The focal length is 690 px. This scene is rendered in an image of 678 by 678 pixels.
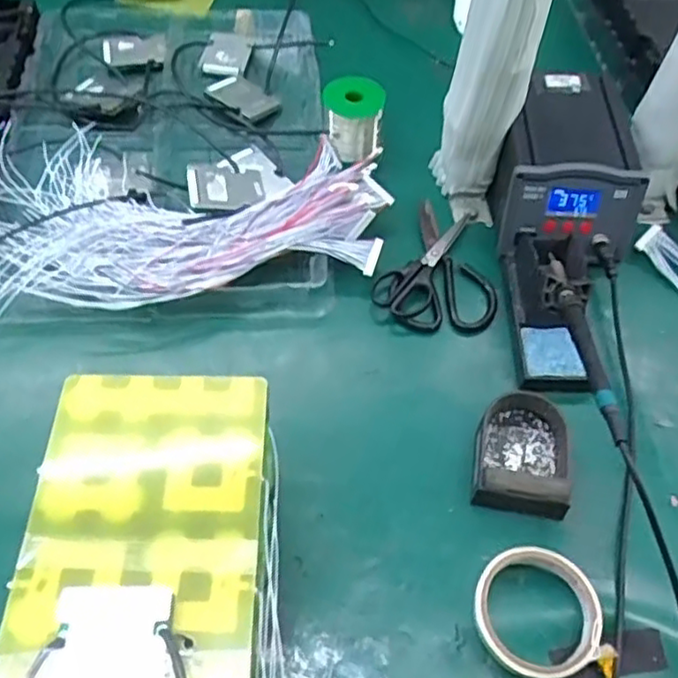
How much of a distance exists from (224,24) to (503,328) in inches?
22.74

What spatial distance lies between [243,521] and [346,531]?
161 millimetres

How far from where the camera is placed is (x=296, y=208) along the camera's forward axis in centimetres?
68.6

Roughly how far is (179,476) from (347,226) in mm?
342

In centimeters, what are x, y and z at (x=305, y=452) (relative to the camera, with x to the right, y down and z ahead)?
(-2.9, 9.9, 59.9)

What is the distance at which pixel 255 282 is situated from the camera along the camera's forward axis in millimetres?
663

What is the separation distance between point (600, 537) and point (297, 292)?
0.352 m

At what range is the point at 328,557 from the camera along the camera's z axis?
1.785 ft

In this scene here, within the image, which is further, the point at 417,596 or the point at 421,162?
the point at 421,162

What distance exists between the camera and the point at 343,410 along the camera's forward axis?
634 millimetres

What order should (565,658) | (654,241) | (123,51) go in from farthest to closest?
(123,51) > (654,241) > (565,658)

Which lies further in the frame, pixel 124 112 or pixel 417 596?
pixel 124 112

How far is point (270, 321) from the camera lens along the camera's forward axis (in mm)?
672

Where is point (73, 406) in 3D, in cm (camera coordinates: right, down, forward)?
(-17.4, 4.4, 45.0)

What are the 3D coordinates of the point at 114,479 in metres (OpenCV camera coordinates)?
(-0.140, 0.088, 0.427)

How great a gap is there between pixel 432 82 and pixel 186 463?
2.269 feet

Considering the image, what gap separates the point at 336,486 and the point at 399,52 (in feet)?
2.153

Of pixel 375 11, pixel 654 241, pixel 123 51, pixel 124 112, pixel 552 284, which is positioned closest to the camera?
pixel 552 284

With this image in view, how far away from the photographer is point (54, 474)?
1.399 ft

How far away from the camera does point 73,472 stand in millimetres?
427

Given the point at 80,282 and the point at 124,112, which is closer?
the point at 80,282

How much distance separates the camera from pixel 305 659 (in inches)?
19.80

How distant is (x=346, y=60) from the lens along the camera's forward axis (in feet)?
3.367
